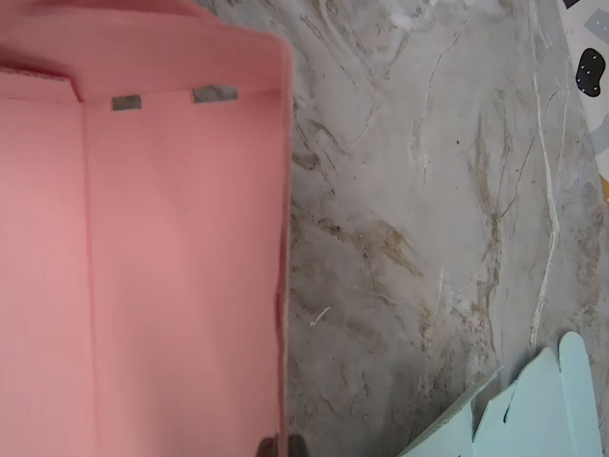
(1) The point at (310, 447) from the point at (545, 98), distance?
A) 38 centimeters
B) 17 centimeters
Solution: A)
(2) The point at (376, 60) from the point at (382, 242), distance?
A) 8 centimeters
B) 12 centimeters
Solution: B)
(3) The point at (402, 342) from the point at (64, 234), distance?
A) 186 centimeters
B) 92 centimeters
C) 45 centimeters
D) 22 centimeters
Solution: D)
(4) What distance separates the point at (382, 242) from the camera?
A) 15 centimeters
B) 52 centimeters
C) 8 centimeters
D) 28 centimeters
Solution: D)
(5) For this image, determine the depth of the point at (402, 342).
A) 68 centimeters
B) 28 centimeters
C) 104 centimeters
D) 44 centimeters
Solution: B)
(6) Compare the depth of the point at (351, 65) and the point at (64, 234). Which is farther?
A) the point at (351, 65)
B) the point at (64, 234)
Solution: A)
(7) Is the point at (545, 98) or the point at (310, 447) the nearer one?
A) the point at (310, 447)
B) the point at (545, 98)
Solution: A)
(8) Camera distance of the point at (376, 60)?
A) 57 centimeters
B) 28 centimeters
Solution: B)
